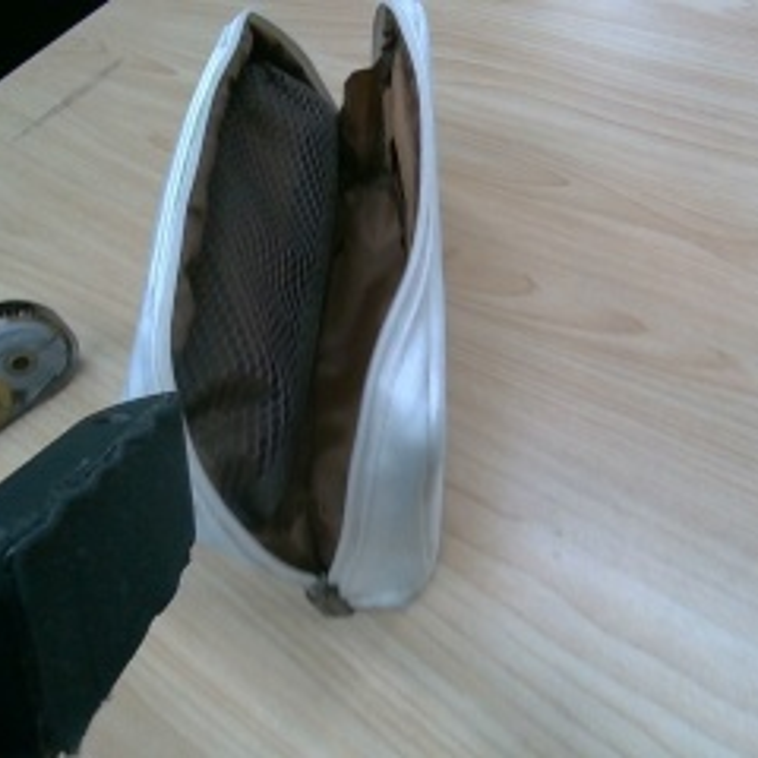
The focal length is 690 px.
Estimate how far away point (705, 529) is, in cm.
22.8
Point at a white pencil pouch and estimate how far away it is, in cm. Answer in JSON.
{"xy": [292, 307], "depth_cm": 22.8}
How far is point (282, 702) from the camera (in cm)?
22.0
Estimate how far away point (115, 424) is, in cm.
8.0
